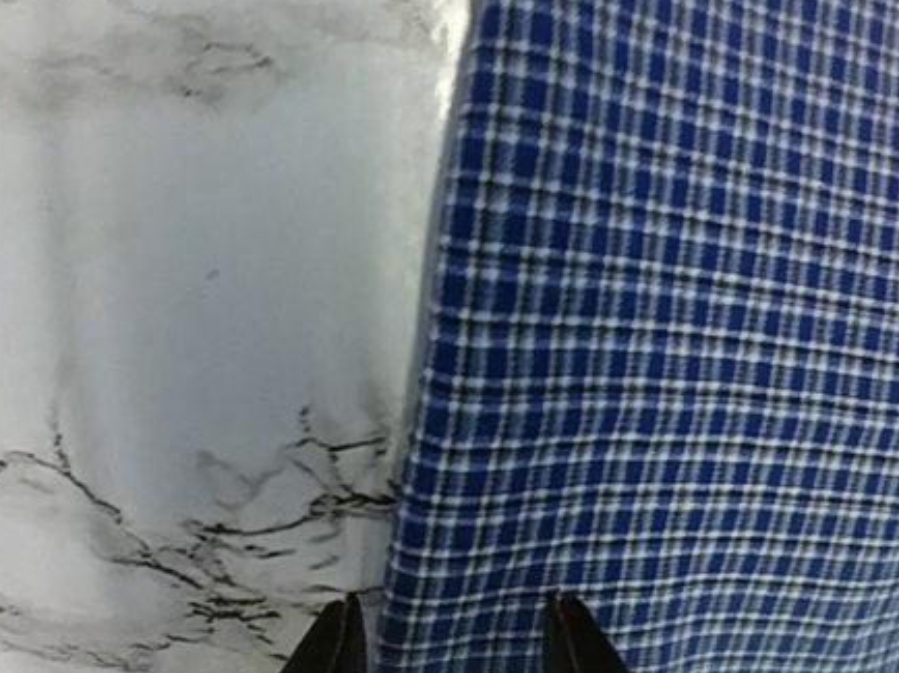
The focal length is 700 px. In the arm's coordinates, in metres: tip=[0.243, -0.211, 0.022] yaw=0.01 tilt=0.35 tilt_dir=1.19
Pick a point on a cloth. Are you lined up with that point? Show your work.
Cloth: pixel (759, 388)
Where the gripper would land: (446, 599)
Gap right in the image ≈ 0.054 m
Gap up in the image ≈ 0.030 m
Image right, in the arm's axes = (cos(yaw), sin(yaw)) = (cos(0.01), sin(0.01)) = (1.000, 0.010)
Image up, in the arm's axes = (-sin(yaw), cos(yaw)) = (-0.010, 1.000)
Move = gap right × image right + gap up × image up = 0.054 × (1.000, 0.010) + 0.030 × (-0.010, 1.000) = (0.054, 0.031) m
New position = tip + move = (0.243, -0.211) + (0.054, 0.031) = (0.297, -0.180) m
Length of the move = √(0.054² + 0.031²) = 0.062 m
Lined up (within 0.02 m)? 0.062 ≥ 0.02, so no
